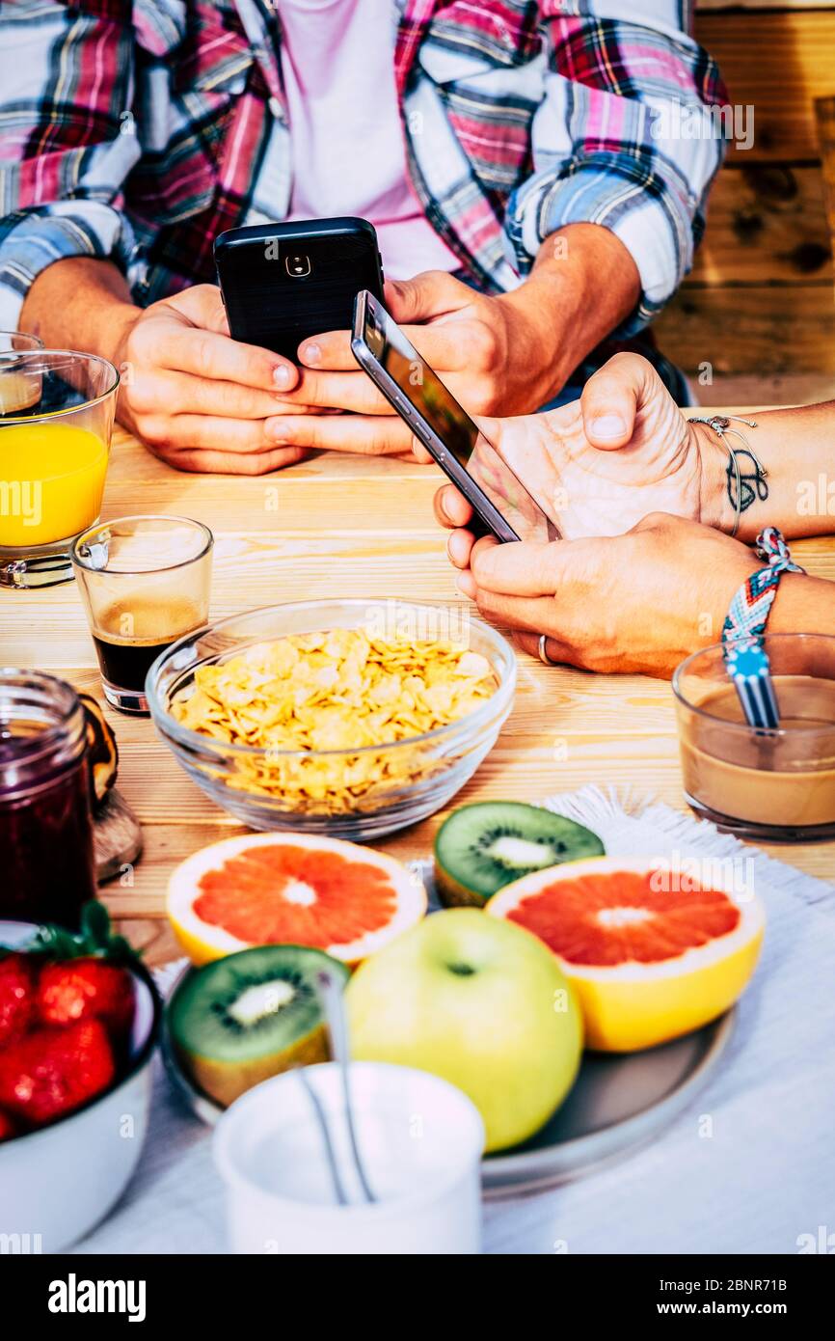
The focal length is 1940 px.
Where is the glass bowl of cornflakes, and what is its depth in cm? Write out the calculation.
Location: (336, 712)
Edge pixels: (155, 723), (512, 698)
Size in the image = √((512 - 155)² + (723 - 698)²) = 358 px
Physical size ≈ 14.9 cm
Distance from the camera = focal length · physical size / size in the image = 1940 · 14.9 / 358 = 80.7 cm
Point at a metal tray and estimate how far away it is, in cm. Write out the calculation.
Location: (584, 1114)
Edge pixels: (206, 1123), (701, 1086)
Size in the image = √((701 - 206)² + (1123 - 1086)²) = 496 px
Physical size ≈ 16.1 cm
Distance from the camera = focal length · physical size / size in the image = 1940 · 16.1 / 496 = 63.0 cm
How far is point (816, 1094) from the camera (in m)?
0.65
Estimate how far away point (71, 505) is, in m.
1.05
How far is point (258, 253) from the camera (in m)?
1.03
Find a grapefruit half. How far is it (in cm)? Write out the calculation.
Location: (641, 943)
Edge pixels: (491, 900), (748, 975)
Size in the image = √((748 - 491)² + (975 - 900)²) = 268 px
Physical size ≈ 9.1 cm
Distance from the camera = focal length · physical size / size in the image = 1940 · 9.1 / 268 = 65.9 cm
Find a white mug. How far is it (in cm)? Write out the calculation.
Location: (392, 1159)
Edge pixels: (216, 1164), (478, 1164)
Size in the image = 478 - 216 = 262 px
Physical size ≈ 7.5 cm
Distance from the camera = focal length · physical size / size in the image = 1940 · 7.5 / 262 = 55.5 cm
